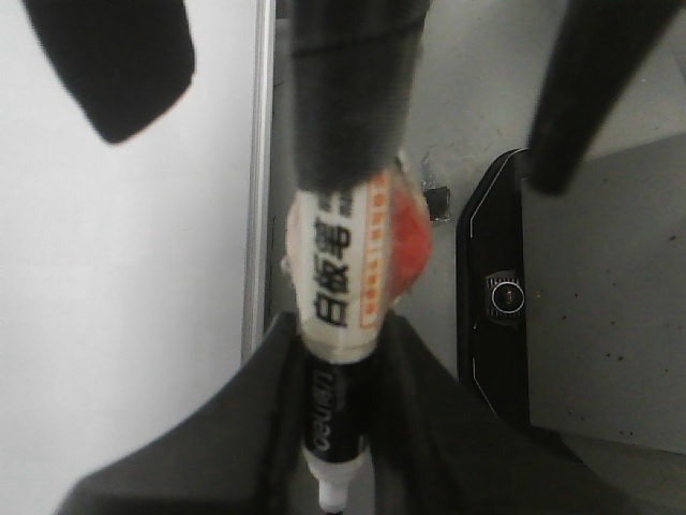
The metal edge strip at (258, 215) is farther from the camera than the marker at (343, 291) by 11.9 inches.
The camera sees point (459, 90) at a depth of 44.3 inches.
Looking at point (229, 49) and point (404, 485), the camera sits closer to point (404, 485).
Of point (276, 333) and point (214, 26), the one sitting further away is point (214, 26).
